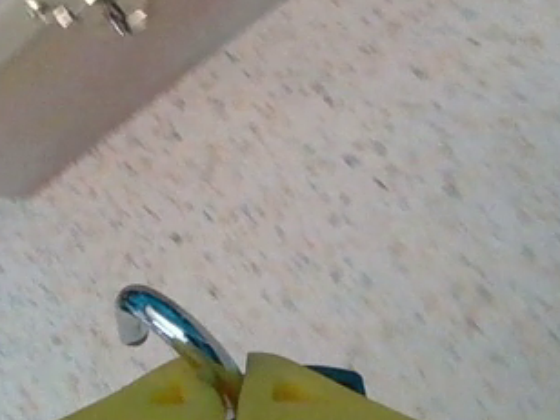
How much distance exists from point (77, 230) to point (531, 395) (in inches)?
6.78

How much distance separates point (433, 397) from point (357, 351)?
0.025m

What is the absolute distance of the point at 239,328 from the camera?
236 mm

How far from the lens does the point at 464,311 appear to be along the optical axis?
0.199 metres

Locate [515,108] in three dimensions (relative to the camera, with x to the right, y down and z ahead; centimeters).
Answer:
(6.3, -2.8, 19.5)

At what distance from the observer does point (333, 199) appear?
0.727 feet

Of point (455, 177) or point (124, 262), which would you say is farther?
point (124, 262)

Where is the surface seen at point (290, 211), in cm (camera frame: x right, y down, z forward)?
(0.3, 0.0, 22.9)

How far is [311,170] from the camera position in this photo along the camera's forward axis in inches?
8.89

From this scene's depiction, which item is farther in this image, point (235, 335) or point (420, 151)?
point (235, 335)

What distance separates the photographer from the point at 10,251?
298mm

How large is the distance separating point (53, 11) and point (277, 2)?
0.080m

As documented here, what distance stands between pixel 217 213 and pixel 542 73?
0.365 feet

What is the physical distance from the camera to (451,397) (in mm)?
200

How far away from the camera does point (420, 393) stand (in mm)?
204

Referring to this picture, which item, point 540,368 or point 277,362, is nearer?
point 277,362

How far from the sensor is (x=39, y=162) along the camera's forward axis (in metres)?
0.269

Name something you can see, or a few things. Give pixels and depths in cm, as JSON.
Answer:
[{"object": "padlock", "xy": [160, 322], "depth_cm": 8.9}, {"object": "small silver clasp", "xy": [88, 0], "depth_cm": 18.7}]
